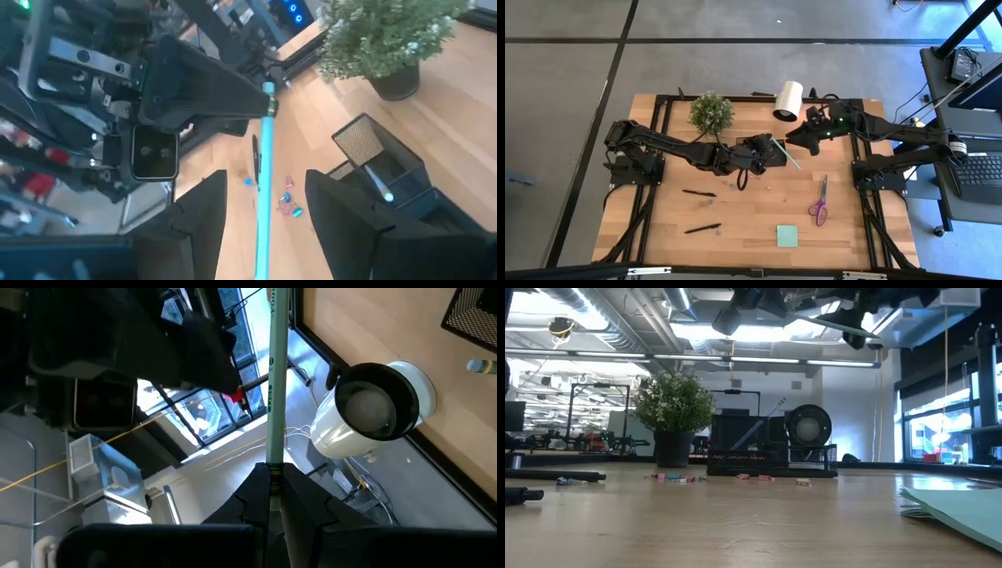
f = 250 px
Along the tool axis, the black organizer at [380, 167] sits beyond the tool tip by 9.1 inches.
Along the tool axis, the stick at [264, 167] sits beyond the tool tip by 1.1 inches.
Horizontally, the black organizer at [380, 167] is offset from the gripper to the right.
